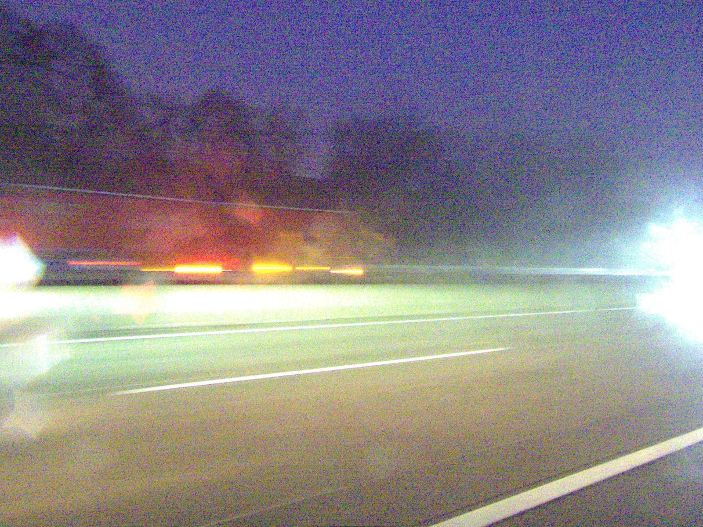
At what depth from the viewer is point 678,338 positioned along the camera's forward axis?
9.22 m

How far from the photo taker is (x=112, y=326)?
9.41 m

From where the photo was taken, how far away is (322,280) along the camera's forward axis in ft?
39.9

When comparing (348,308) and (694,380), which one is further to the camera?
(348,308)

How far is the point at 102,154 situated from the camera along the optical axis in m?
39.4

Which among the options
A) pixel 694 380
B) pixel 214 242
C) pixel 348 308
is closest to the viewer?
pixel 694 380

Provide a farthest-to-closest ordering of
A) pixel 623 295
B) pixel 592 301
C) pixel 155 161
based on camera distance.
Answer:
pixel 155 161
pixel 623 295
pixel 592 301

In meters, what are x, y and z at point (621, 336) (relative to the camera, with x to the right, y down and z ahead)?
(5.97, 1.55, 9.50)

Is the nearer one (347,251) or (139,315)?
(139,315)

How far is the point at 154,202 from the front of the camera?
2098 cm

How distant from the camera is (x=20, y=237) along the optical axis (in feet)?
60.5

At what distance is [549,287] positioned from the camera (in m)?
17.2

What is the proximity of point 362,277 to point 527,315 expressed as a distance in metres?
5.33

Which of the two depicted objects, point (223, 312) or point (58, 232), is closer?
point (223, 312)

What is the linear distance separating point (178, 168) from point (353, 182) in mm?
23469

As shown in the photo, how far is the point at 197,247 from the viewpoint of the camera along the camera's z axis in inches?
870

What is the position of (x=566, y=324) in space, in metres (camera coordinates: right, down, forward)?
(5.49, 1.51, 11.00)

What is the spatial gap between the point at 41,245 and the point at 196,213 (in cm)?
660

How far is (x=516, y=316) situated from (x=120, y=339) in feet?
33.0

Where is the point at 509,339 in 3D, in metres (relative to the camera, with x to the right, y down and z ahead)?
(3.16, 1.46, 8.57)

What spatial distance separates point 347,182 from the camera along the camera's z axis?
203ft

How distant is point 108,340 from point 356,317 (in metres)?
6.43

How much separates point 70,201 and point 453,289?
16.9m
